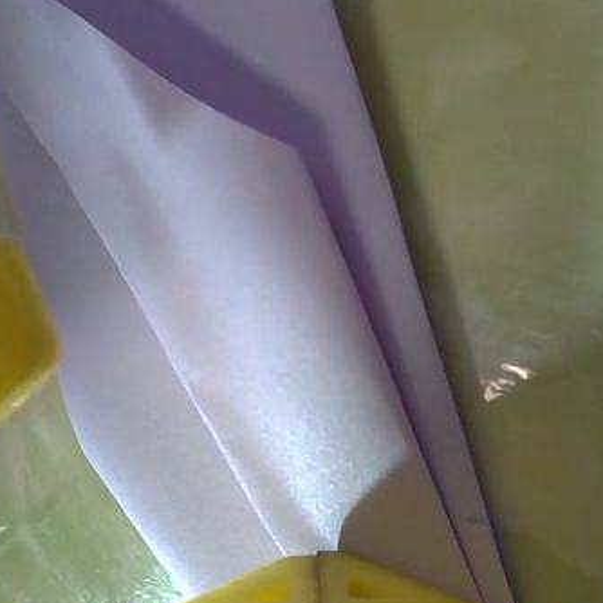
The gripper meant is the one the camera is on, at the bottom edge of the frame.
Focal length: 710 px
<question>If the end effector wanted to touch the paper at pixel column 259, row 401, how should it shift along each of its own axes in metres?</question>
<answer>left: 0.008 / up: 0.022 / forward: 0.011</answer>
